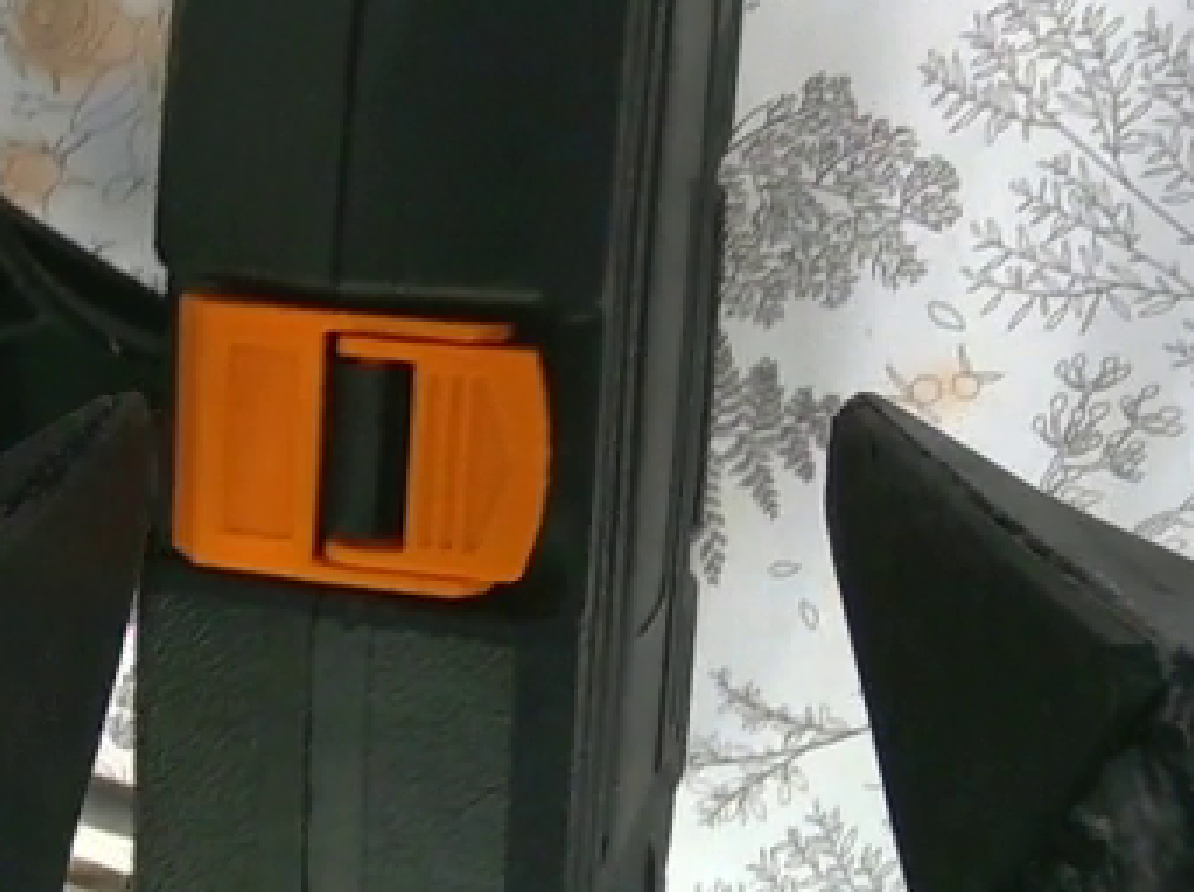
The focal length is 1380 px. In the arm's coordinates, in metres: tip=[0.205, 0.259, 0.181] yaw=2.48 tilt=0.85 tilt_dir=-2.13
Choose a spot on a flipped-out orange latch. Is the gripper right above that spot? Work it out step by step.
Flipped-out orange latch: pixel (453, 404)
Going straight down, the gripper lands at: (514, 397)
Error right in the picture ~ -0.008 m
Error up in the picture ~ -0.001 m
Picture right, in the arm's axes = (cos(yaw), sin(yaw)) = (cos(2.48), sin(2.48)) = (-0.789, 0.614)
Picture up, in the arm's axes = (-sin(yaw), cos(yaw)) = (-0.614, -0.789)
Move = error right * picture right + error up * picture up = -0.008 * (-0.789, 0.614) + (-0.001) * (-0.614, -0.789) = (0.007, -0.004) m
Goal = tip + move = (0.205, 0.259) + (0.007, -0.004) = (0.212, 0.255) m
Length of the move = sqrt(0.007**2 + (-0.004)**2) = 0.008 m
Lined up (within 0.02 m)? 0.008 < 0.02, so yes
